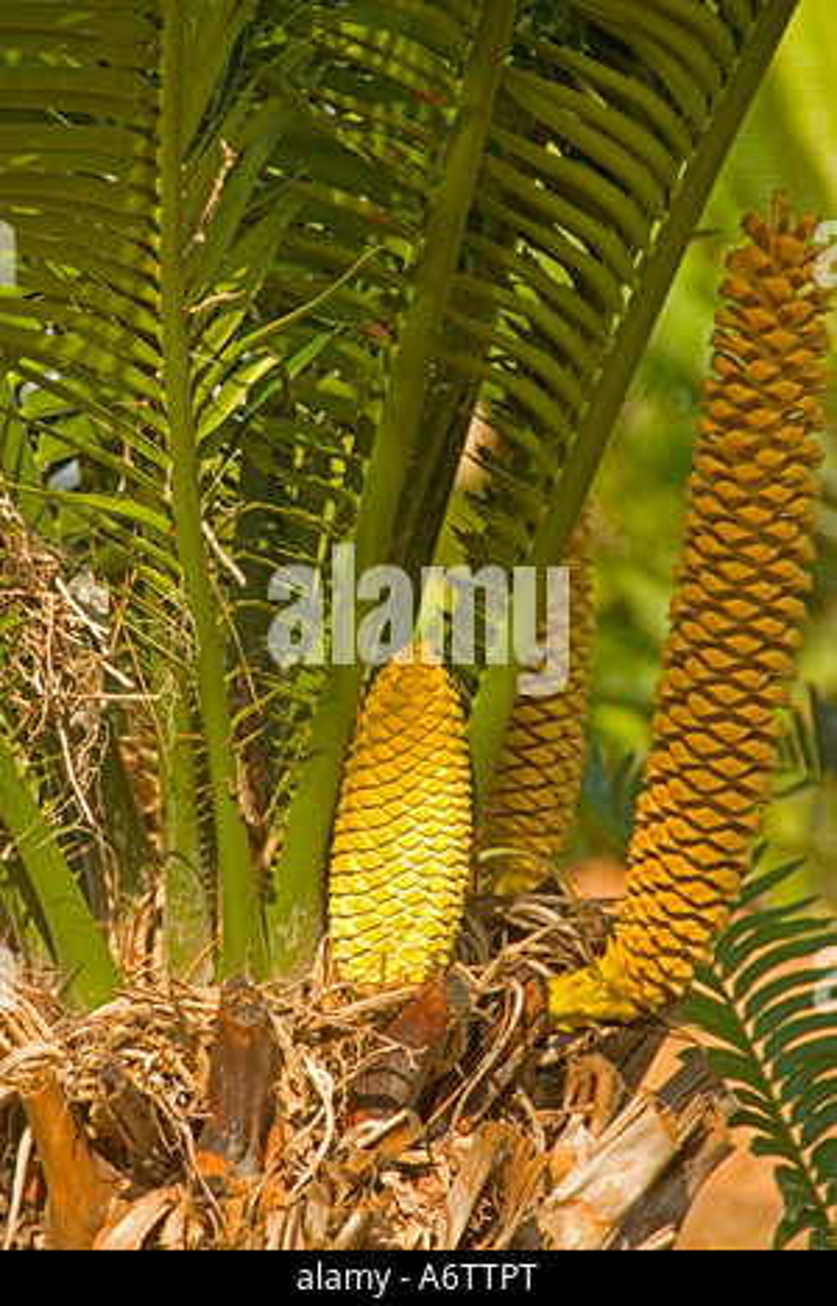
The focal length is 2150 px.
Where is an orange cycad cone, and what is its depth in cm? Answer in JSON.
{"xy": [542, 752], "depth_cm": 163.1}
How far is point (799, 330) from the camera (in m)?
1.43
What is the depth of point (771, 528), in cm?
143.0
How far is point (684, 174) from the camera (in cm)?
149.5
